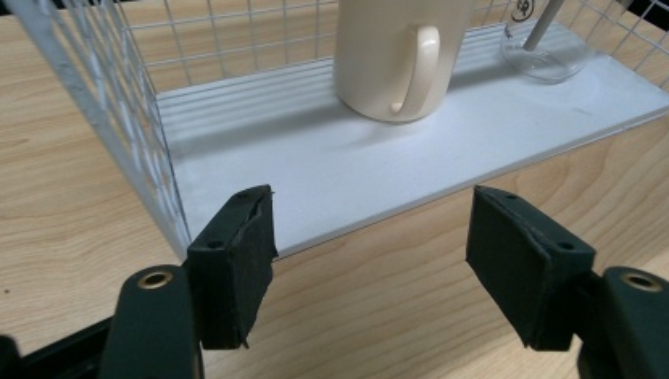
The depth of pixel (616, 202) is 24.0 centimetres.
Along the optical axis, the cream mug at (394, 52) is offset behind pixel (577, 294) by 13.1 centimetres.
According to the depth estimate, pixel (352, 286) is 19.2 centimetres from the camera.
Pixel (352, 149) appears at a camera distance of 23.1 centimetres.
